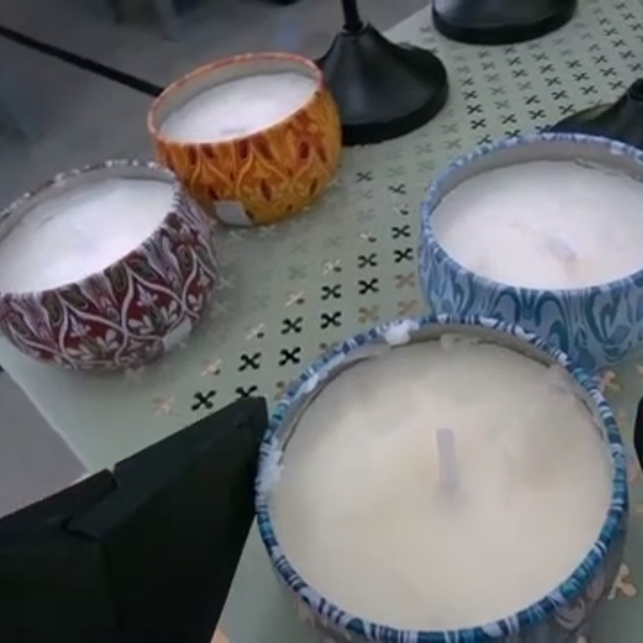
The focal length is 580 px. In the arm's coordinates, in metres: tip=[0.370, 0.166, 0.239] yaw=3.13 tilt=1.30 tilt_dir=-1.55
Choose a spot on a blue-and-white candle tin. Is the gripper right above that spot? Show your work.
Blue-and-white candle tin: pixel (436, 483)
Going straight down, the gripper lands at: (457, 427)
Gap right in the picture ≈ -0.005 m
Gap up in the picture ≈ -0.010 m
Picture right, in the arm's axes = (cos(yaw), sin(yaw)) = (cos(3.13), sin(3.13)) = (-1.000, 0.012)
Picture up, in the arm's axes = (-sin(yaw), cos(yaw)) = (-0.012, -1.000)
Move = gap right × picture right + gap up × picture up = -0.005 × (-1.000, 0.012) + (-0.010) × (-0.012, -1.000) = (0.005, 0.010) m
Target = tip + move = (0.370, 0.166) + (0.005, 0.010) = (0.375, 0.176) m
Length of the move = √(0.005² + 0.010²) = 0.011 m
Lined up (within 0.02 m)? 0.011 < 0.02, so yes
